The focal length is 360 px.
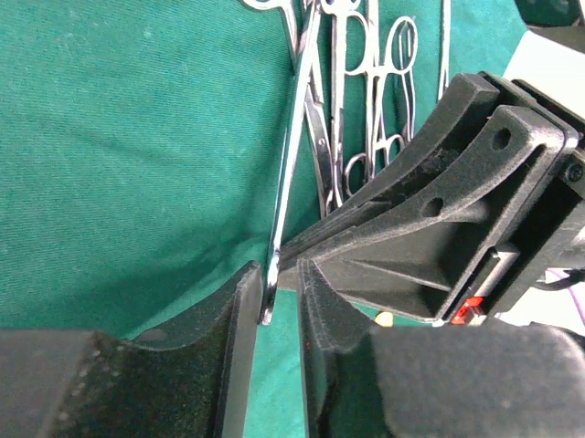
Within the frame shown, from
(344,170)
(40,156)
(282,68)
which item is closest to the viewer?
(40,156)

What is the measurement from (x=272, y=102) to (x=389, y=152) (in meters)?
0.104

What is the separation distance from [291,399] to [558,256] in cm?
17.2

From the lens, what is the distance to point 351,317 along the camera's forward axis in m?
0.086

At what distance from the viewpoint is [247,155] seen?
0.151 metres

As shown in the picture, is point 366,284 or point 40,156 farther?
point 366,284

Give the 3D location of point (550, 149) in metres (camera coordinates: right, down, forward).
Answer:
(0.083, -0.024, 0.115)

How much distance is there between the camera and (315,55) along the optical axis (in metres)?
0.159

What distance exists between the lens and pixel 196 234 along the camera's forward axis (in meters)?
0.144

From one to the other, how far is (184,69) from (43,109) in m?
0.045

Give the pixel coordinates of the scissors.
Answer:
(291, 155)

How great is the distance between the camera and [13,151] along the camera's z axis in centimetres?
9.5

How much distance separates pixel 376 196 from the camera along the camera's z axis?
6.46 inches

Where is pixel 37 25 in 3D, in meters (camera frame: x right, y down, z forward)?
(-0.067, -0.051, 0.091)

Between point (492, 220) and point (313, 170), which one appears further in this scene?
point (313, 170)

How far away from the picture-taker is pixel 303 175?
178 millimetres

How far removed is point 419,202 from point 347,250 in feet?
0.118

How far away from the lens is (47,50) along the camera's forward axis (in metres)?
0.094
